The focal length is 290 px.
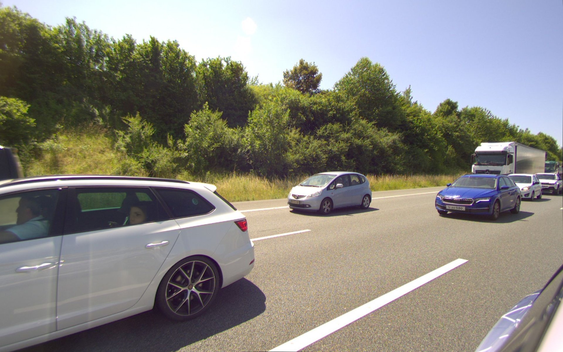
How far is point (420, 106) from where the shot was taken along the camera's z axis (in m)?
44.2

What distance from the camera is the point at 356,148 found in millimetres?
27339

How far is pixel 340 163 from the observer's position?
82.8 ft

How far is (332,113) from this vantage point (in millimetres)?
29132

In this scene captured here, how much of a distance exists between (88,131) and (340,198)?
54.0ft

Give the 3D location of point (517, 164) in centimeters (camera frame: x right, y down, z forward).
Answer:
(2015, -70, 2446)

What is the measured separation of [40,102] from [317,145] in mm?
19774

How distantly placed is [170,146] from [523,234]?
65.0 feet

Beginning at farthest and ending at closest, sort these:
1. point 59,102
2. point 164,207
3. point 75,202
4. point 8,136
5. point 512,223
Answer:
point 59,102
point 8,136
point 512,223
point 164,207
point 75,202

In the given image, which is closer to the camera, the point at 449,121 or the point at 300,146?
the point at 300,146

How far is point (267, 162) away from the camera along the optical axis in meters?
21.2

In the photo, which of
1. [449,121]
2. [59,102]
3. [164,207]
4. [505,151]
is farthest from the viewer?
[449,121]

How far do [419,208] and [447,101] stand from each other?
181ft

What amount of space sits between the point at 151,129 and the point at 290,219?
55.0ft

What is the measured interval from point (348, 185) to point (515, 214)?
5.97 meters

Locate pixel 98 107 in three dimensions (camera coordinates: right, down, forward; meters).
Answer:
(-12.65, -4.44, 20.60)

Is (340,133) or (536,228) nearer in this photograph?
(536,228)

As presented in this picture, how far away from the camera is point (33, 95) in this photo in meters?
18.6

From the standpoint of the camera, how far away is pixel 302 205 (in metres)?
10.6

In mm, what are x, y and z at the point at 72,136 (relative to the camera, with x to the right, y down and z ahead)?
(-12187, -2063, 17302)

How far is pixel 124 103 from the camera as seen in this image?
22.4 m

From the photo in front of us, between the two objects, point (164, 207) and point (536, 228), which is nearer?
point (164, 207)

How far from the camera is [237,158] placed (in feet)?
69.1
